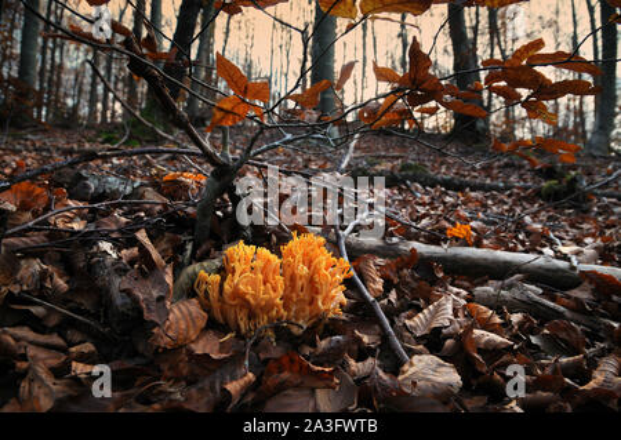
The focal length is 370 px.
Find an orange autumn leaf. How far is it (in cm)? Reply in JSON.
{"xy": [565, 65], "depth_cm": 32.5}
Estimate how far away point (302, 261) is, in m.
0.41
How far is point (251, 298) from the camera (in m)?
0.37
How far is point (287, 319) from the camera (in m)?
0.40
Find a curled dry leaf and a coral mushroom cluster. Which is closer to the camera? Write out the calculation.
Curled dry leaf: pixel (294, 375), depth ≈ 34.7 cm
Coral mushroom cluster: pixel (275, 284), depth ≈ 38.7 cm
Compare the depths: 34.7 < 38.7
Answer: curled dry leaf
